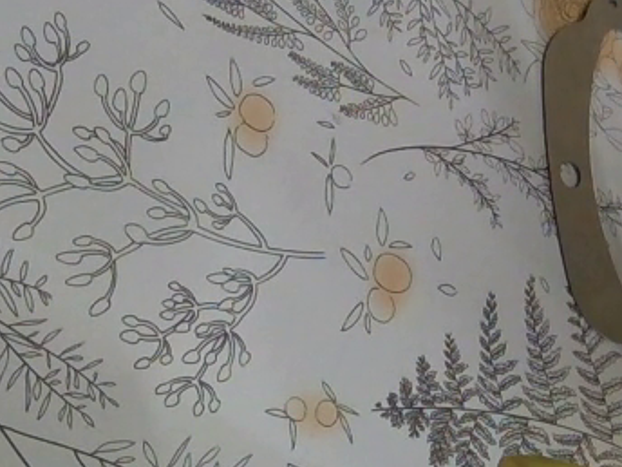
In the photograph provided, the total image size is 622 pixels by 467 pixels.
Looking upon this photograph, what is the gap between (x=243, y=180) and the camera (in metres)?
0.181

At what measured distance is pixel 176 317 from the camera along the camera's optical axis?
0.541 ft

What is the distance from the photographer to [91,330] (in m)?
0.154

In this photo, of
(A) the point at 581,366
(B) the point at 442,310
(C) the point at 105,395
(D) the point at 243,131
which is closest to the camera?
(C) the point at 105,395

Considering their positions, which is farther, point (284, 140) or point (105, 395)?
point (284, 140)

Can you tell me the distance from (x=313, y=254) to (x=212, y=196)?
0.032 meters

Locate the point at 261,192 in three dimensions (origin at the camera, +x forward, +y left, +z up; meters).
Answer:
(0.183, 0.013, 0.011)

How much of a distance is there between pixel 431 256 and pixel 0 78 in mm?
125

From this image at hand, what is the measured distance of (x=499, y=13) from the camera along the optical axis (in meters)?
0.242

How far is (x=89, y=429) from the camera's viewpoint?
0.150 meters

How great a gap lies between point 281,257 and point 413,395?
5.3 centimetres

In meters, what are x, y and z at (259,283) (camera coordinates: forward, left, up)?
(0.178, 0.013, -0.013)

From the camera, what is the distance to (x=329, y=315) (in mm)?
187

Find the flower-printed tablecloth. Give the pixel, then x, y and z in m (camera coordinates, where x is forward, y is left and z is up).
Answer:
[100,169], at (0.162, 0.050, 0.015)

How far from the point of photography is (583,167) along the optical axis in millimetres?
247

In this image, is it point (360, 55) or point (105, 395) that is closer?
point (105, 395)

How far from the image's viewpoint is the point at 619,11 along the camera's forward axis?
0.902 ft
